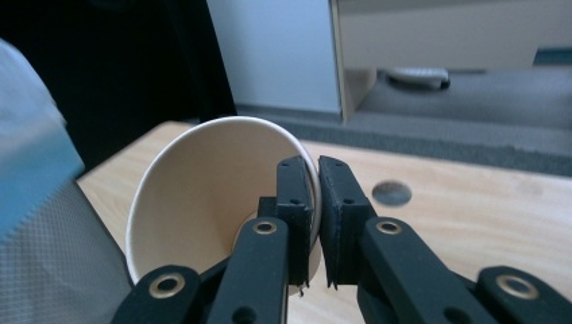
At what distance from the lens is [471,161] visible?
4.125ft

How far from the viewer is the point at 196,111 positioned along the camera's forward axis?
5.734ft

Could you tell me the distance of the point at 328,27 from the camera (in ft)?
4.583

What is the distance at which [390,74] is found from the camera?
192.8 cm

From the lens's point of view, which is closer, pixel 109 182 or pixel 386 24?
pixel 109 182

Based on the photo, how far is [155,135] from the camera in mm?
672

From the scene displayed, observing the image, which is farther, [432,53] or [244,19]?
[244,19]

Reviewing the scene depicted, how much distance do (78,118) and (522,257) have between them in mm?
1574

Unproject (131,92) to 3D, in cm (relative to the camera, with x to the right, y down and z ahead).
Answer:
(-78.1, -35.1, 148.2)

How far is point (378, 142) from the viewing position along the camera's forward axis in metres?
1.490

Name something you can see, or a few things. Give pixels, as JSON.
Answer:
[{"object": "cup", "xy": [192, 197]}]

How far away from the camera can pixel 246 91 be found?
191.5 cm

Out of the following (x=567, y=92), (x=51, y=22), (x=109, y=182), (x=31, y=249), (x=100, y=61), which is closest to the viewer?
(x=31, y=249)

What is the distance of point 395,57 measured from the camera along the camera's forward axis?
4.417 ft

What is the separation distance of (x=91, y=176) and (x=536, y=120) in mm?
1796

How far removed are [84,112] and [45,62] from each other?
0.782 ft

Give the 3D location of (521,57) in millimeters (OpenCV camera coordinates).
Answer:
(909, -401, 1120)

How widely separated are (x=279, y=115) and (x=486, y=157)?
3.743 ft
